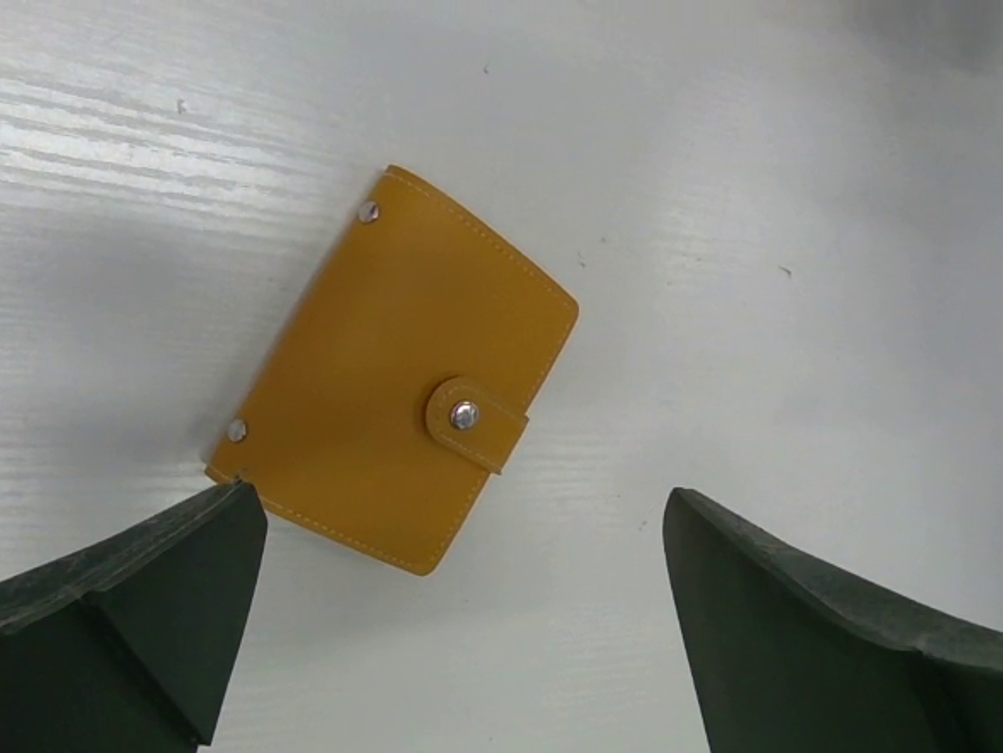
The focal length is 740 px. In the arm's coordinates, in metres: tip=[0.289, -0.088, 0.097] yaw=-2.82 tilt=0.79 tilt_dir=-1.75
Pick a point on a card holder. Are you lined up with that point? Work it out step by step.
Card holder: at (375, 433)
Where the gripper would land if it went straight down: (357, 422)
Gap right in the image ≈ 0.005 m
Gap up in the image ≈ -0.004 m
Image right, in the arm's axes = (cos(yaw), sin(yaw)) = (cos(-2.82), sin(-2.82)) = (-0.949, -0.316)
Image up, in the arm's axes = (-sin(yaw), cos(yaw)) = (0.316, -0.949)
Move = gap right * image right + gap up * image up = 0.005 * (-0.949, -0.316) + (-0.004) * (0.316, -0.949) = (-0.006, 0.002) m
New position = tip + move = (0.289, -0.088) + (-0.006, 0.002) = (0.283, -0.086) m
Distance to move = sqrt((-0.006)^2 + 0.002^2) = 0.006 m
Lined up (within 0.02 m)? 0.006 < 0.02, so yes
